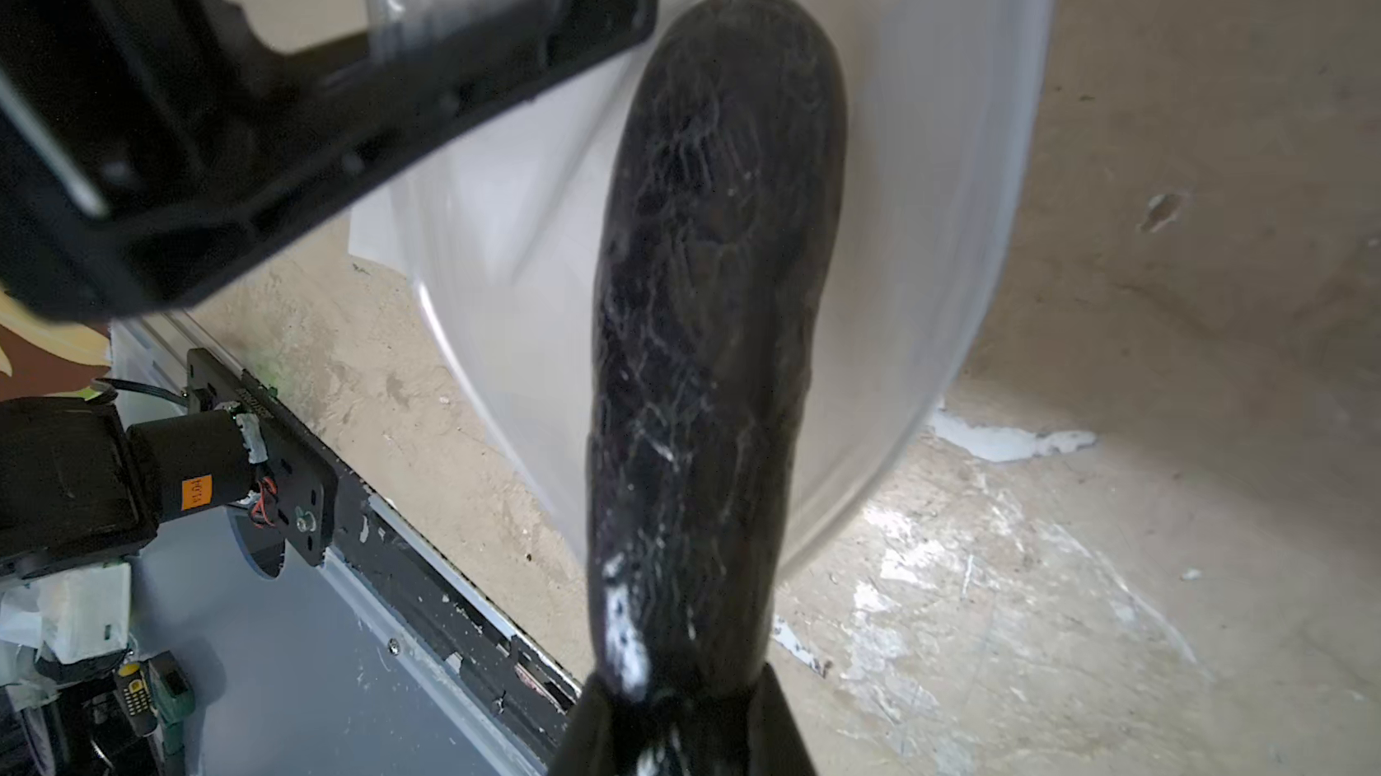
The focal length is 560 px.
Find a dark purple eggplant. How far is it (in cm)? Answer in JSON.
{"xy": [722, 215], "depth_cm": 8.0}
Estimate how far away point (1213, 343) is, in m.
0.13
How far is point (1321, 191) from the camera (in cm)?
11.8
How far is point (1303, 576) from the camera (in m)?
0.13
